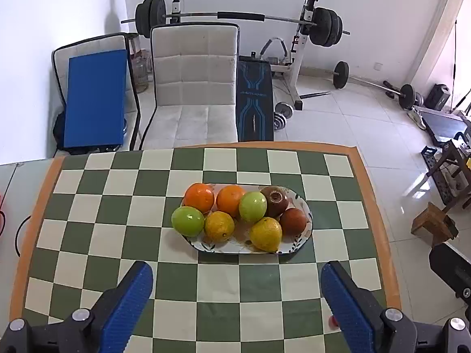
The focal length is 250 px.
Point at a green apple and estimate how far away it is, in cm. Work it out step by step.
Pixel: (252, 205)
Opposite edges: (252, 191), (252, 222)
Span in the image = 222 - 191 = 31 px
Physical span: about 5.8 cm
Depth = focal length * physical span / span in the image = 250 * 5.8 / 31 = 46.8 cm
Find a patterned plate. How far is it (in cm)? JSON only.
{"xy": [239, 244], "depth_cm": 49.7}
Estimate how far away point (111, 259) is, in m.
0.464
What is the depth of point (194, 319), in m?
0.418
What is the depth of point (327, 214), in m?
0.562
